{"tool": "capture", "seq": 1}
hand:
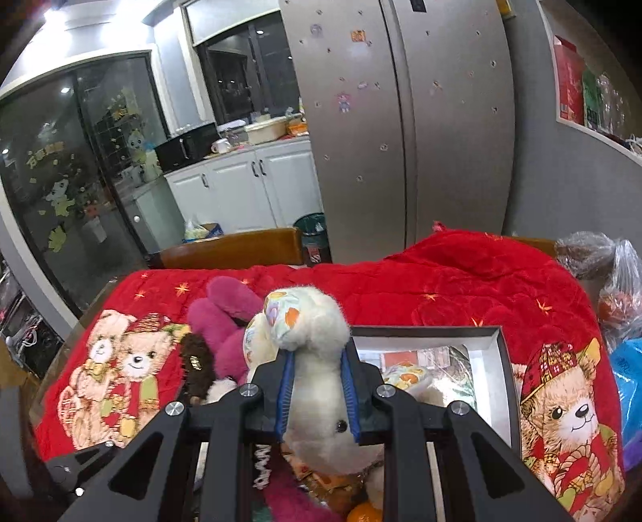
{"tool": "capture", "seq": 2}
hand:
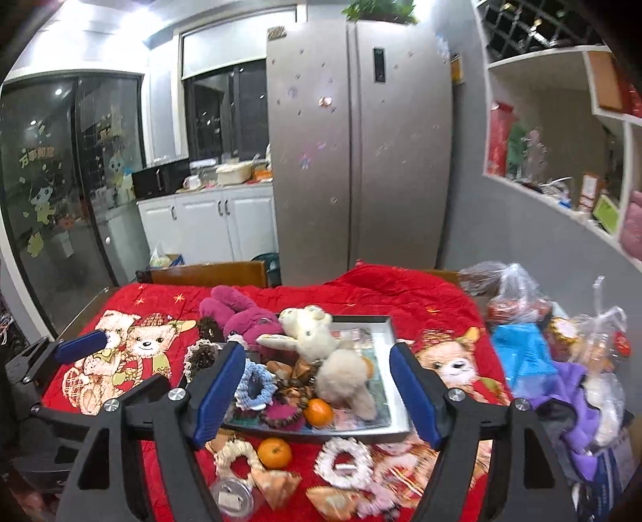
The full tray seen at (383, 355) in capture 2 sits 0.369m from the camera.
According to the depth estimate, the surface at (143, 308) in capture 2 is 0.484m from the camera.
